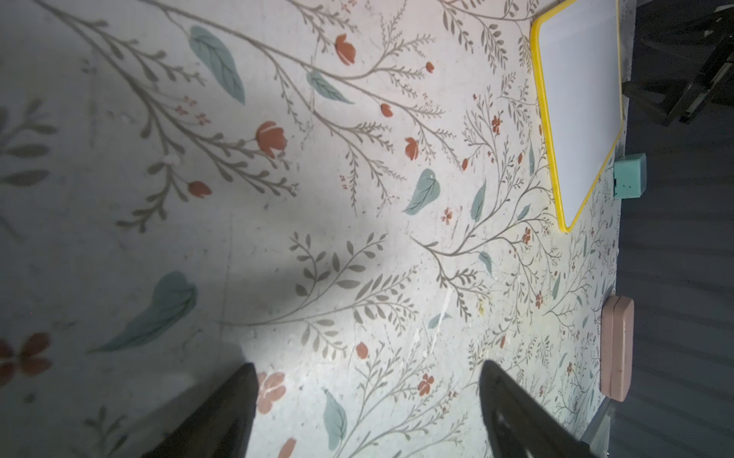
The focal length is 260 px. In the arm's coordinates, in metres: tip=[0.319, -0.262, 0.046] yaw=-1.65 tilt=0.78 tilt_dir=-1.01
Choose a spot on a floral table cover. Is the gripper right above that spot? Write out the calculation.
Floral table cover: at (276, 194)
Where the gripper would land: (327, 344)
Gap right in the picture ≈ -0.023 m
Gap up in the picture ≈ 0.063 m
Picture right, in the arm's axes = (cos(yaw), sin(yaw)) = (cos(-1.65), sin(-1.65)) = (-0.079, -0.997)
Picture up, in the arm's axes = (-sin(yaw), cos(yaw)) = (0.997, -0.079)
Move = gap right × picture right + gap up × picture up = -0.023 × (-0.079, -0.997) + 0.063 × (0.997, -0.079) = (0.065, 0.018) m
Goal = tip + move = (0.319, -0.262) + (0.065, 0.018) = (0.384, -0.244) m
Distance to move = √(0.065² + 0.018²) = 0.067 m
Lined up (within 0.02 m)? 0.067 ≥ 0.02, so no
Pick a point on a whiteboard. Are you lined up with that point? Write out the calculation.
Whiteboard: at (574, 34)
Where the gripper would land: (327, 344)
Gap right in the picture ≈ 0.302 m
Gap up in the picture ≈ 0.245 m
Picture right, in the arm's axes = (cos(yaw), sin(yaw)) = (cos(-1.65), sin(-1.65)) = (-0.079, -0.997)
Picture up, in the arm's axes = (-sin(yaw), cos(yaw)) = (0.997, -0.079)
Move = gap right × picture right + gap up × picture up = 0.302 × (-0.079, -0.997) + 0.245 × (0.997, -0.079) = (0.220, -0.320) m
Goal = tip + move = (0.319, -0.262) + (0.220, -0.320) = (0.539, -0.582) m
Distance to move = √(0.220² + (-0.320)²) = 0.388 m
Lined up (within 0.02 m)? 0.388 ≥ 0.02, so no
